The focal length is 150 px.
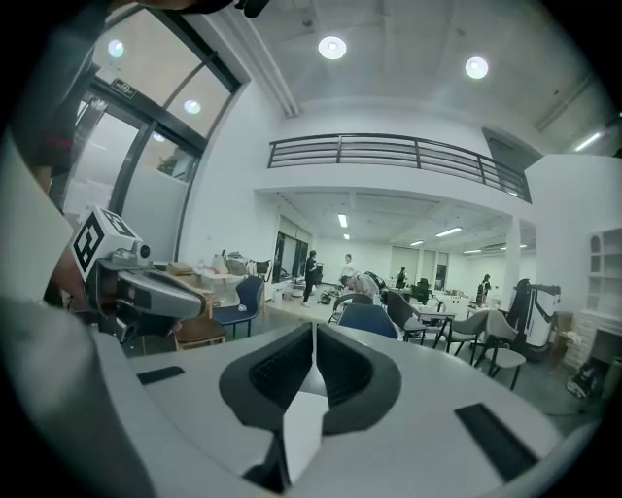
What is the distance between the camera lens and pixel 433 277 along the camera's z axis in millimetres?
5725

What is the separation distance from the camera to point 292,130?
333.3 cm

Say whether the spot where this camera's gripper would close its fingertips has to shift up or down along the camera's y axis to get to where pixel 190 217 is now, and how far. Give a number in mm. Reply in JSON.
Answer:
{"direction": "up", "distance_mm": 596}

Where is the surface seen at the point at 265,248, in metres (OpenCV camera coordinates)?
(-1.313, -0.100, 3.907)

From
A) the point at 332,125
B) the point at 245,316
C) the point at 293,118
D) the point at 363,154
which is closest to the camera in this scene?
the point at 245,316

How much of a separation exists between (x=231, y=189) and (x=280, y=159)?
148.0 centimetres

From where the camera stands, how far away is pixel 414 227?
455.1 cm

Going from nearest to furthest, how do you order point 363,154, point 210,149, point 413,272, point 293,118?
point 210,149
point 363,154
point 293,118
point 413,272

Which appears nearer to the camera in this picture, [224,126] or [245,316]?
[245,316]

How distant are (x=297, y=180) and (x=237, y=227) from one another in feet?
5.163

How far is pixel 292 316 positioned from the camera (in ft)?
10.394

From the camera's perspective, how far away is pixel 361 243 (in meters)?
6.400

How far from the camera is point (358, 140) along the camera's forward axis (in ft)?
9.001

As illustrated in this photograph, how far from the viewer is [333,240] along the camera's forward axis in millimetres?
6481

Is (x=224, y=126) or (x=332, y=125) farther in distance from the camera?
(x=332, y=125)

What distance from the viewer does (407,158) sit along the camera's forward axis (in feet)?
8.075

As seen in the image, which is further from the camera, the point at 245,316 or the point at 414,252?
the point at 414,252

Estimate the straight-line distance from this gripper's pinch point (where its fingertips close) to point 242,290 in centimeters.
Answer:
192.2

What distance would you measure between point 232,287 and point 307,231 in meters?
4.438

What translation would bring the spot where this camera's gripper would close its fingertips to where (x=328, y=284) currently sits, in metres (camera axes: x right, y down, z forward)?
(0.690, 1.401, 6.386)

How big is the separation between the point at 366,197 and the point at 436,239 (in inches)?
168.10

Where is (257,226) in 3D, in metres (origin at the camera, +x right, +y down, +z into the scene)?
(-1.383, -0.636, 3.419)

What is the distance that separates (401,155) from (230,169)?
3486 millimetres

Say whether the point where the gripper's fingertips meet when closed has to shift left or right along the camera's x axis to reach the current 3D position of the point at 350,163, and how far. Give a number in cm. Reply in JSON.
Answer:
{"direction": "right", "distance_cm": 71.4}

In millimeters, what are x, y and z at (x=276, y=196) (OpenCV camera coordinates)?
(-1080, -1600, 4035)

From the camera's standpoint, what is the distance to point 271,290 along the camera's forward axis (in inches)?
158.83

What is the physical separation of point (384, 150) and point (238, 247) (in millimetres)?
3739
